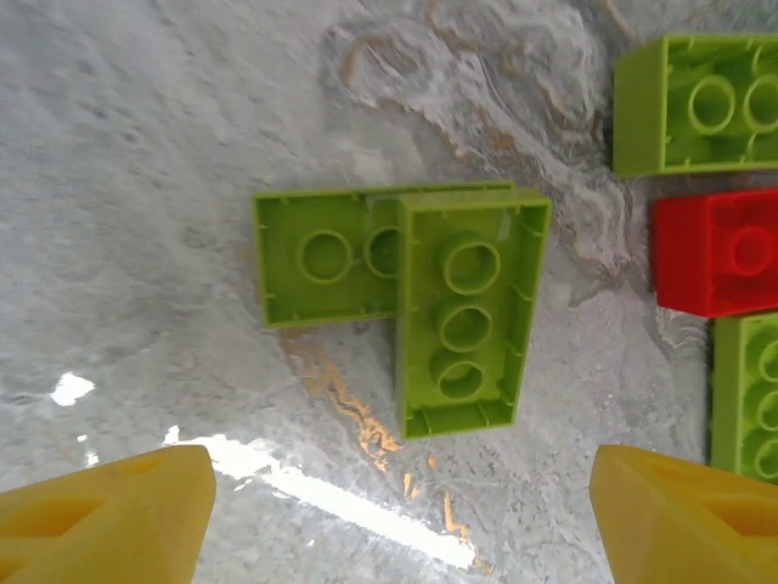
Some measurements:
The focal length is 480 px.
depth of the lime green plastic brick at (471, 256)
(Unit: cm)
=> 11.1 centimetres
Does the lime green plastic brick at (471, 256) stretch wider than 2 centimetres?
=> yes
